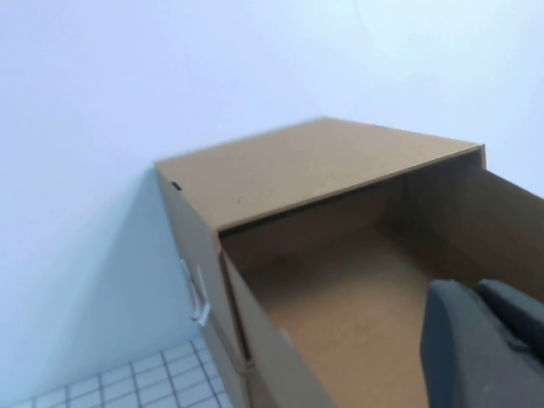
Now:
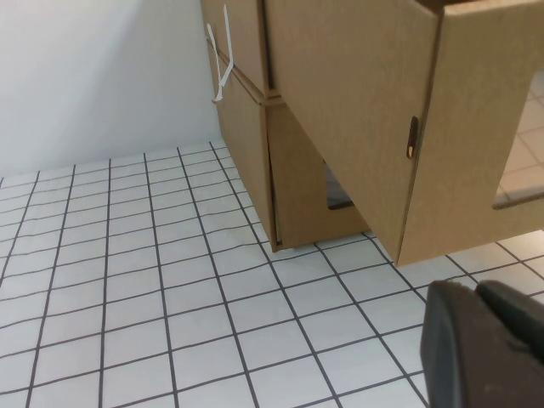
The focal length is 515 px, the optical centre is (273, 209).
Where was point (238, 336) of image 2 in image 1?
out of view
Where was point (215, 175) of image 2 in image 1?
[201, 388]
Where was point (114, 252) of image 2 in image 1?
out of view
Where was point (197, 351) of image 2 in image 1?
out of view
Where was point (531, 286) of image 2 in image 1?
out of view
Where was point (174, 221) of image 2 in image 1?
out of view
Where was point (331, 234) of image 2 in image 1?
out of view
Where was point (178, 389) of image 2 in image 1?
out of view
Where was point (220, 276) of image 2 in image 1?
out of view
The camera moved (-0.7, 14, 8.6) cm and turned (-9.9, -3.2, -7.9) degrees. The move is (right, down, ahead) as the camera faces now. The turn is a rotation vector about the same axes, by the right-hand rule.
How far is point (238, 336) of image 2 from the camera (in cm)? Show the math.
Same point in image 1: out of view, so can't triangulate
Depth by eye ~ 36.7 cm
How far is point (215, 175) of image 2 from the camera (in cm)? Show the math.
Same point in image 1: (201, 388)
Lens distortion: small
With the camera's turn undone = (201, 388) rotated by (9.9, 3.2, 7.9) degrees = (216, 283)
Parallax in y = 283 - 175 = 108 px
Pixels from centre = 283 - 209 = 74 px
Depth = (focal length * move down - pixels from centre * move ahead) / parallax = (515 * 14 - 74 * 8.6) / 108 = (7210 - 636.4) / 108 = 6573.6 / 108 = 60.9 cm
